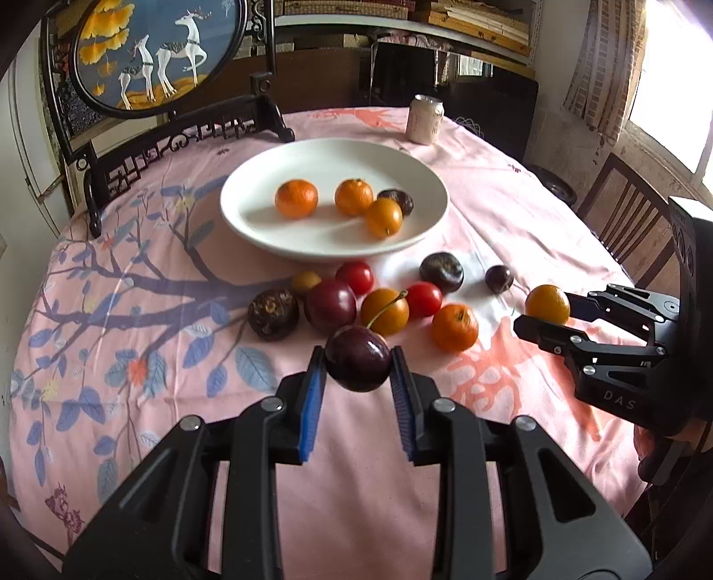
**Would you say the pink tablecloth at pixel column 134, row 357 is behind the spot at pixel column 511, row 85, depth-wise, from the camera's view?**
No.

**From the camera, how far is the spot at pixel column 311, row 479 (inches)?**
5.5 inches.

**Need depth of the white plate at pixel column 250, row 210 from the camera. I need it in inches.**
11.2 inches.

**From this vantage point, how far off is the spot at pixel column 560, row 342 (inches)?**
5.1 inches.

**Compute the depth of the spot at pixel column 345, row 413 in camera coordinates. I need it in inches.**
6.8 inches.

